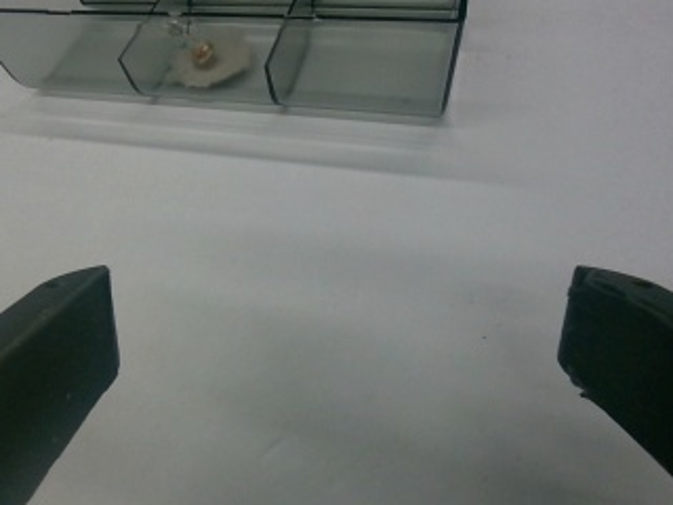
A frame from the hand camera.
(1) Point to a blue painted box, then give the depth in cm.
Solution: This image doesn't seem to have a blue painted box in it.
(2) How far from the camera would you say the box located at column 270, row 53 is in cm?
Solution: 15.3 cm, roughly.
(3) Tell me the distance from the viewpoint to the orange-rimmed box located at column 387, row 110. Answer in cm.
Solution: I can't find the orange-rimmed box in this picture.
